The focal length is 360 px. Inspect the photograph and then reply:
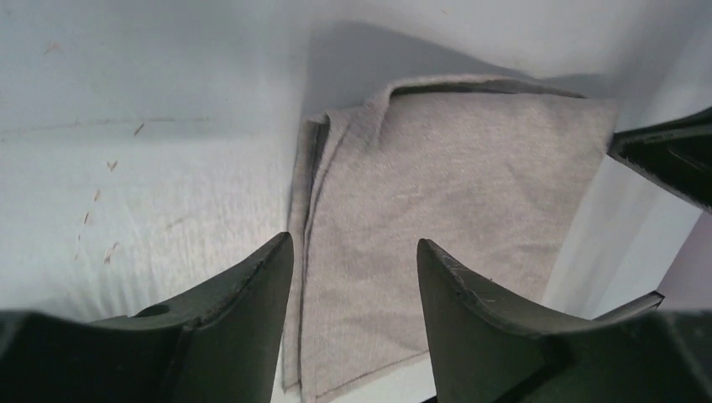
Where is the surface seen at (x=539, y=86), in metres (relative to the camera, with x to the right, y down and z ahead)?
(0.129, -0.083, 0.255)

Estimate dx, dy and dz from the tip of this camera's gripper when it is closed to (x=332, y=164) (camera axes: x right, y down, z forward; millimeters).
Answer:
(-12, -38, 43)

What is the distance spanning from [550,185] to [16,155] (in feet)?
1.107

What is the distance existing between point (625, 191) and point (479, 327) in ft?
1.382

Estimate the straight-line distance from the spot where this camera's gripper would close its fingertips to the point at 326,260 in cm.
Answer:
8.6

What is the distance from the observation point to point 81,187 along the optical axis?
0.150 meters

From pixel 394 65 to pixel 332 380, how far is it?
24.3cm

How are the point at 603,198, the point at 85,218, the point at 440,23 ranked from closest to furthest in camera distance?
1. the point at 85,218
2. the point at 440,23
3. the point at 603,198

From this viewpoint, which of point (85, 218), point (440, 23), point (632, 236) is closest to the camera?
point (85, 218)

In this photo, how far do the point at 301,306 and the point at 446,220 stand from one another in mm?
122

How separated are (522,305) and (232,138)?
0.143 meters

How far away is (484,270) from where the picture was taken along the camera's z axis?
32.6 cm

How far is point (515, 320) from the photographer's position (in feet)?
0.217

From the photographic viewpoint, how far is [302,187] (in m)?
0.202

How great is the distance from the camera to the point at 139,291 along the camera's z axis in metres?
0.182

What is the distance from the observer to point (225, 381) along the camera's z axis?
7.6 cm

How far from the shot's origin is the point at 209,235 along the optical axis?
0.187 meters

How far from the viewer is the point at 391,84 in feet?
0.647

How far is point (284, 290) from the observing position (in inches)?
5.20

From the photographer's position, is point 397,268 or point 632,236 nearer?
point 397,268

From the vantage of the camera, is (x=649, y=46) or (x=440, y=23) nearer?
(x=440, y=23)

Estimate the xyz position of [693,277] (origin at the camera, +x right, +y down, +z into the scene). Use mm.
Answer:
(576, 128, 613)

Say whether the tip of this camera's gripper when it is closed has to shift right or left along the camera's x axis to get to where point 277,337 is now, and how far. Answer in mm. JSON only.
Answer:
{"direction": "left", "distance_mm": 26}

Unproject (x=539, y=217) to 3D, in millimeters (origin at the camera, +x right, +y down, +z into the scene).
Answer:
(161, 12, 319)

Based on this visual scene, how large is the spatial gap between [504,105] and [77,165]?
22.7 centimetres

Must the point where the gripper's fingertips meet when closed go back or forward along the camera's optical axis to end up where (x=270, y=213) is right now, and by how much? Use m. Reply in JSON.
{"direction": "forward", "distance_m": 0.049}

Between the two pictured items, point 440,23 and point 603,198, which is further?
point 603,198
